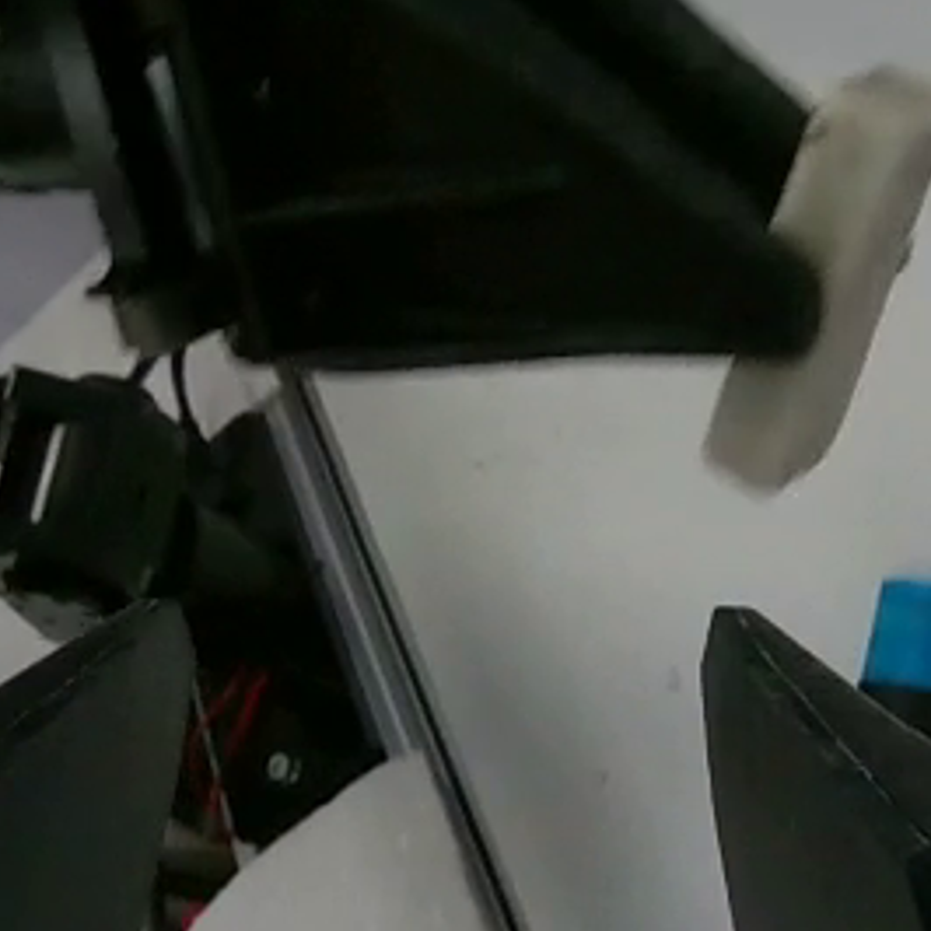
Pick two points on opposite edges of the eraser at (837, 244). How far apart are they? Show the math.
True span ≈ 5.5 cm
Opposite edges: (748, 489), (901, 72)
Apparent span = √((901 − 748)² + (489 − 72)²) = 444 px
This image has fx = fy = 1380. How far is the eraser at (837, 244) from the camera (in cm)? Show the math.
Distance = focal length × true span ÷ apparent span = 1380 × 5.5 ÷ 444 = 17.1 cm
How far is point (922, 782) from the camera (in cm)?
9.2
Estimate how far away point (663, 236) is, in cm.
17.2
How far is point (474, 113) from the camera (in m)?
0.176
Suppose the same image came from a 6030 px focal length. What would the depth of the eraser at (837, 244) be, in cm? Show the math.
Distance = focal length × true span ÷ apparent span = 6030 × 5.5 ÷ 444 = 74.7 cm
